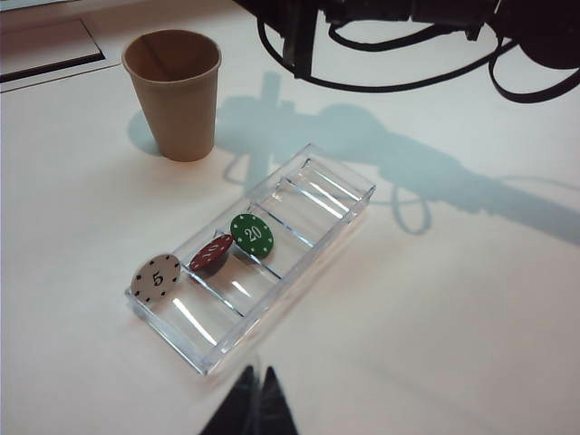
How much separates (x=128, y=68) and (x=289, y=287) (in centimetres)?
20.7

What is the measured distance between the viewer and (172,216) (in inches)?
13.62

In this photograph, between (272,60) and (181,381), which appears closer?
(181,381)

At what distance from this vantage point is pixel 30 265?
306 mm

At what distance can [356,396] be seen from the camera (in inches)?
10.85

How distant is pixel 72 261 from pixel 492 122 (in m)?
0.446

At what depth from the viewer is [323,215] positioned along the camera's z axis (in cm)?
36.5

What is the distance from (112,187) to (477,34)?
1.000 ft

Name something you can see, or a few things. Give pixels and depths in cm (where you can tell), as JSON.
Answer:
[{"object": "clear tray", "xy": [331, 195]}, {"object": "cup", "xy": [175, 91], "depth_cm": 31.1}, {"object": "red chip", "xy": [210, 255], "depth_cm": 29.8}]

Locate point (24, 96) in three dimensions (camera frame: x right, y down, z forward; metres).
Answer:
(-0.274, -0.122, 0.412)

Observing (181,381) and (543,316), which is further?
(543,316)

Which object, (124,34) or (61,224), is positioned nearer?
(61,224)

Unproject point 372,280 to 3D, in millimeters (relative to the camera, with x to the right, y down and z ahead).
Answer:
(60, 50, 330)

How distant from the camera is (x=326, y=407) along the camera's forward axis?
26.9 cm

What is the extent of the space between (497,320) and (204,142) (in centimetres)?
28.8

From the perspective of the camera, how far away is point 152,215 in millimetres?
344

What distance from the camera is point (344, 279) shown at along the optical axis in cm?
32.8

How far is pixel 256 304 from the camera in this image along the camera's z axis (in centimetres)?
30.3
